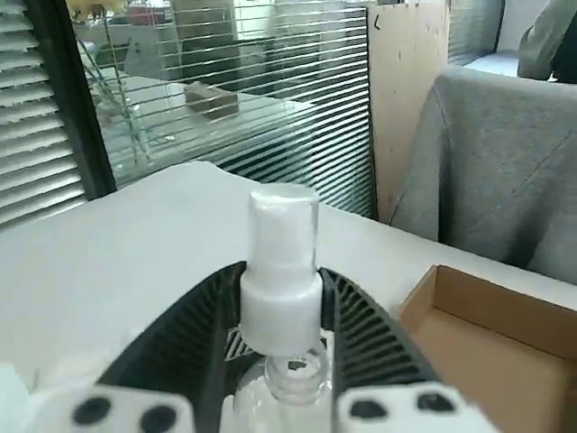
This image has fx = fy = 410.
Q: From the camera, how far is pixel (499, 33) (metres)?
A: Pixel (499, 33) is at a depth of 1.684 metres.
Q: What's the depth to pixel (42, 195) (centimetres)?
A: Relative to the camera, pixel (42, 195) sits at a depth of 64.0 centimetres.
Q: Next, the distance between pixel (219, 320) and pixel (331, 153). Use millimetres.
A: The direct distance between pixel (219, 320) and pixel (331, 153) works out to 1078 millimetres.
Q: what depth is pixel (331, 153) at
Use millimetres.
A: Relative to the camera, pixel (331, 153) sits at a depth of 1158 millimetres.
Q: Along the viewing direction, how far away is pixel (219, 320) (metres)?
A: The estimated depth of pixel (219, 320) from the camera is 0.107 metres.
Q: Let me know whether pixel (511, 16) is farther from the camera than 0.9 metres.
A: Yes.
